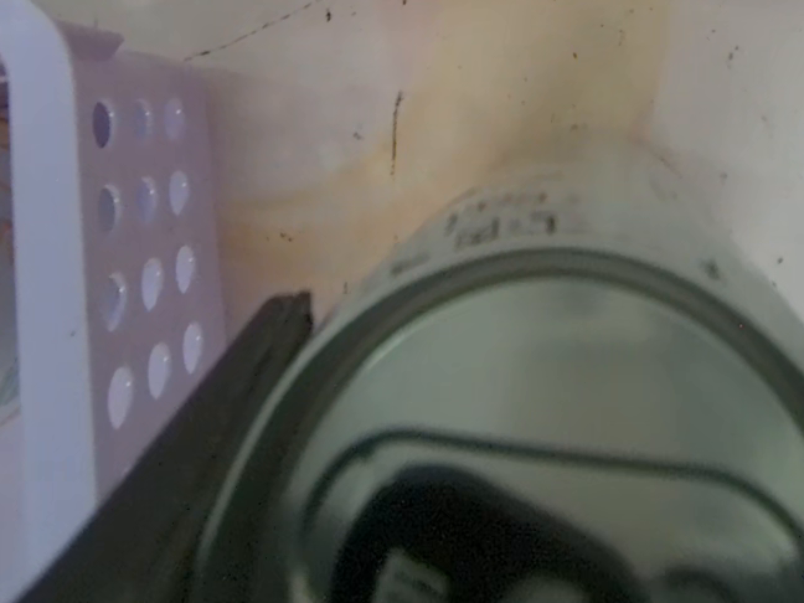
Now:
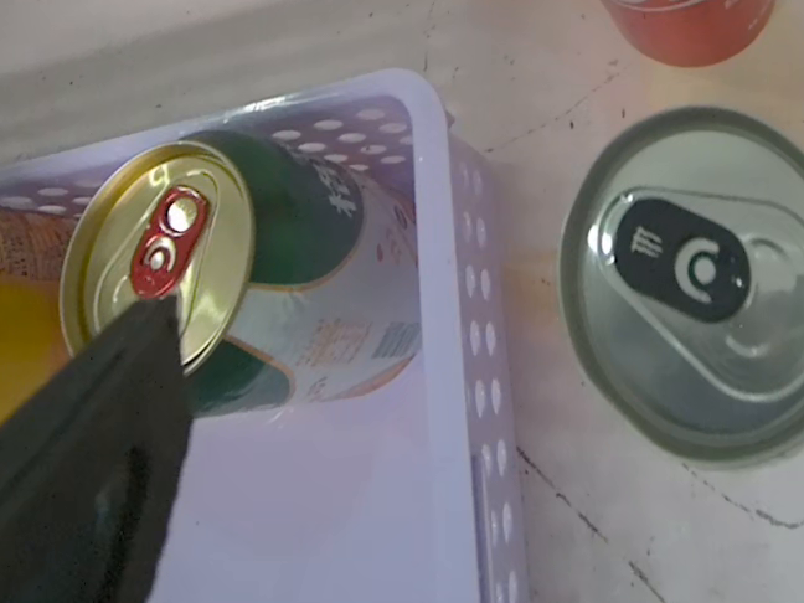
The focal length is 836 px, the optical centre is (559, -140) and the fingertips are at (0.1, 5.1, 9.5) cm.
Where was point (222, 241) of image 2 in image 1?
out of view
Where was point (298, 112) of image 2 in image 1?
out of view
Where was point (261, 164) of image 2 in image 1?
out of view
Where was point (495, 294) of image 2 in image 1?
[204, 274]
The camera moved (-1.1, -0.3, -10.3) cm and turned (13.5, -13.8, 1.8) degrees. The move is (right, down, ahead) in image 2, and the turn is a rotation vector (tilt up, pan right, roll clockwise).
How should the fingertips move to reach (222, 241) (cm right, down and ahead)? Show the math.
Match in image 1: out of view, so can't triangulate
Depth by eye ≈ 20.6 cm
Right of the camera ≈ -8.3 cm
Down from the camera ≈ 8.8 cm
From the fingertips = (right, down, depth) - fingertips = (-8.3, 8.8, 20.6) - (0.1, 5.1, 9.5) = (-8.4, 3.7, 11.1) cm
If I closed now, would that point be between the fingertips? no
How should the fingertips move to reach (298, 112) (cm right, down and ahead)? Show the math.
Match in image 1: out of view, so can't triangulate
Depth by eye ≈ 25.5 cm
Right of the camera ≈ -8.0 cm
Down from the camera ≈ 7.2 cm
From the fingertips = (right, down, depth) - fingertips = (-8.0, 7.2, 25.5) - (0.1, 5.1, 9.5) = (-8.1, 2.1, 16.0) cm
If I closed now, would that point be between the fingertips? no
